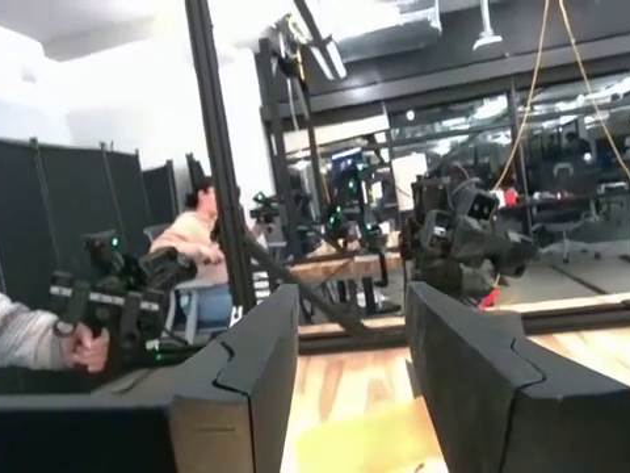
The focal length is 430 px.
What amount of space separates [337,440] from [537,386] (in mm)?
402

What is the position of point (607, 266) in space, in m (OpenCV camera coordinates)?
(2.876, 0.291, 4.166)

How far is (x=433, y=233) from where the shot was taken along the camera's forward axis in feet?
1.941

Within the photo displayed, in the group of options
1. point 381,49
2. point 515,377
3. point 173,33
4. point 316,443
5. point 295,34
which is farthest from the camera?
point 381,49

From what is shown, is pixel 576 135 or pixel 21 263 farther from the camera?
pixel 576 135

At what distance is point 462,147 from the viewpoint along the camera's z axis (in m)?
4.599

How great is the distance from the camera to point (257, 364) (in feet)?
0.221

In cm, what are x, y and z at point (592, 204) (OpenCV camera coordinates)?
(301.1, -34.9, 458.9)

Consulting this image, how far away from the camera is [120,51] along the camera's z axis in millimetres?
3662

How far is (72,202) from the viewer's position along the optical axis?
2849 mm

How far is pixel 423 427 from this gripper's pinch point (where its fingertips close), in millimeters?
391

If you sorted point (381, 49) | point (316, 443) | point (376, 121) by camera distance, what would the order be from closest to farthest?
1. point (316, 443)
2. point (381, 49)
3. point (376, 121)

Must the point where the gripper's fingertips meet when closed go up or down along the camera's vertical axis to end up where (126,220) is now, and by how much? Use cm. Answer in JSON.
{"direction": "up", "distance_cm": 14.9}

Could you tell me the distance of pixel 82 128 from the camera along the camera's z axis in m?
3.583

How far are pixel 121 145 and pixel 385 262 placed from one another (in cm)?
288.7

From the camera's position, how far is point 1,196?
230.8 centimetres

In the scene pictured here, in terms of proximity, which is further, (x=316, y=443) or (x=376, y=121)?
(x=376, y=121)

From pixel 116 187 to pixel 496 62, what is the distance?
390.5 cm

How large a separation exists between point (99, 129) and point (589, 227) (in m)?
5.022

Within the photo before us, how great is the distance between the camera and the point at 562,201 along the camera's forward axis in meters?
4.389

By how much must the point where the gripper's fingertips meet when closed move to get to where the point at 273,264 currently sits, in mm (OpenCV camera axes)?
(-88, 35, 694)

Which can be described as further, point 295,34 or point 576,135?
point 576,135

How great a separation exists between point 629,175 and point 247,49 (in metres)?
4.041

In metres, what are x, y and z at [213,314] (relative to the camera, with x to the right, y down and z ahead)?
(-0.601, 0.462, 2.551)

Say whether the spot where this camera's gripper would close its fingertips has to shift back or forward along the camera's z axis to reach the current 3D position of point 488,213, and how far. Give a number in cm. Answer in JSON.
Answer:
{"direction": "forward", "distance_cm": 50.6}

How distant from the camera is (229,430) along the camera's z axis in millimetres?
52

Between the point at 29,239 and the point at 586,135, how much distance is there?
5.009 metres
